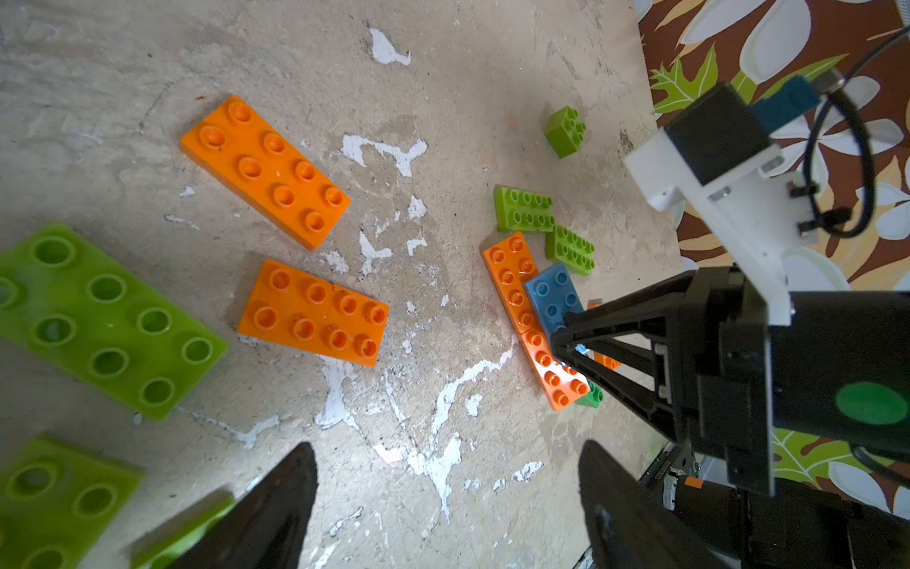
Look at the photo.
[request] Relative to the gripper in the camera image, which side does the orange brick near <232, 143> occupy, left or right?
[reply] left
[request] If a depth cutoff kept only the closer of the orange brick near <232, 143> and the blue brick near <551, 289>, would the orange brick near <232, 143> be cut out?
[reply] no
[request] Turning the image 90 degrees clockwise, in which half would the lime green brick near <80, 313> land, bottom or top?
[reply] top
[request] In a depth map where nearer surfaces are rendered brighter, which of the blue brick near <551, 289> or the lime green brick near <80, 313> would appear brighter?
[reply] the lime green brick
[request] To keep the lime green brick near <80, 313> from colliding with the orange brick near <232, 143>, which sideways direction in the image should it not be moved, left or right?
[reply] right
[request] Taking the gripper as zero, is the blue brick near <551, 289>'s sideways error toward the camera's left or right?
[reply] right
